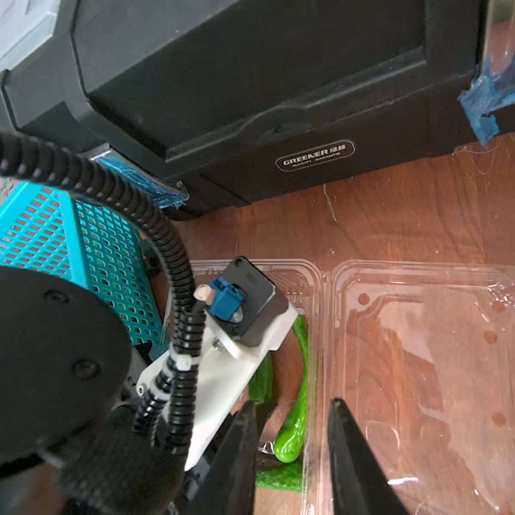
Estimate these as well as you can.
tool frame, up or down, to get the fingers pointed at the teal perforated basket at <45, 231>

Down

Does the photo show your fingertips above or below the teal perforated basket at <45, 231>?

Below

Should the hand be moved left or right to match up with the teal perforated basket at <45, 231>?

Left

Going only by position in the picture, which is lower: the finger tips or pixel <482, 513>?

Pixel <482, 513>

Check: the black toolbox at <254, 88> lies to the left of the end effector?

Yep

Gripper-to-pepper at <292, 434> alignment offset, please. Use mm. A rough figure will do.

Left: 7mm, then down: 123mm

